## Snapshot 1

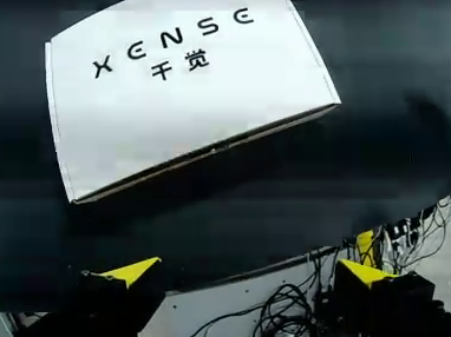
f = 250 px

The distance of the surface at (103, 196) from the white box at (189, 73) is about 0.116 metres.
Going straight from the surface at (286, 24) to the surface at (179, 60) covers 0.082 metres.
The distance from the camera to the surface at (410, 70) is 0.202 metres.
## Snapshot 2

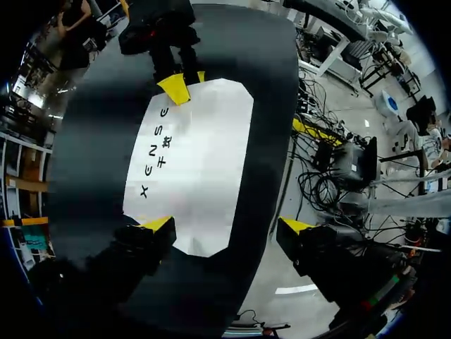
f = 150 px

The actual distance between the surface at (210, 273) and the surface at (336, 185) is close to 1.061 metres.
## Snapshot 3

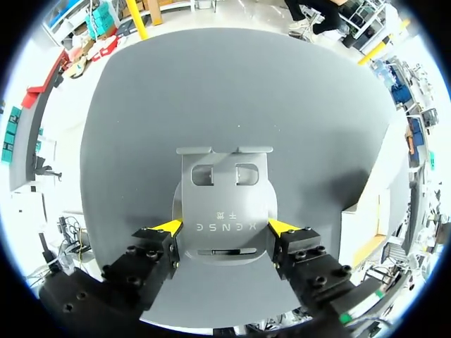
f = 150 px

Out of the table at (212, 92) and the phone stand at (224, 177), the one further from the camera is the table.
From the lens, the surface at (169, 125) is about 0.212 metres away.
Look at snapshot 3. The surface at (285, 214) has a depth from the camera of 0.211 metres.
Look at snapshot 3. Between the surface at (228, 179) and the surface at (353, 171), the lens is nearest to the surface at (228, 179).
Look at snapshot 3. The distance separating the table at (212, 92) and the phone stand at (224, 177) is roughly 0.182 metres.
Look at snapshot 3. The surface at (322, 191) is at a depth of 0.222 metres.
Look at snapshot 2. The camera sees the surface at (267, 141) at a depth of 0.240 metres.
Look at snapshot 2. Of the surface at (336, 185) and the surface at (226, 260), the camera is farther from the surface at (336, 185).
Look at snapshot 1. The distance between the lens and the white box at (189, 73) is 0.153 metres.
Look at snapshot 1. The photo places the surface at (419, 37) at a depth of 0.206 metres.
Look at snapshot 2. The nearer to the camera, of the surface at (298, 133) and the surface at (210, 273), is the surface at (210, 273).
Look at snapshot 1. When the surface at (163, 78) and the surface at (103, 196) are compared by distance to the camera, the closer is the surface at (163, 78).
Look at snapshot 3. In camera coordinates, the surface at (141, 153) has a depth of 0.203 metres.
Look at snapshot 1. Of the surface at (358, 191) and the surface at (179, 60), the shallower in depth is the surface at (179, 60).
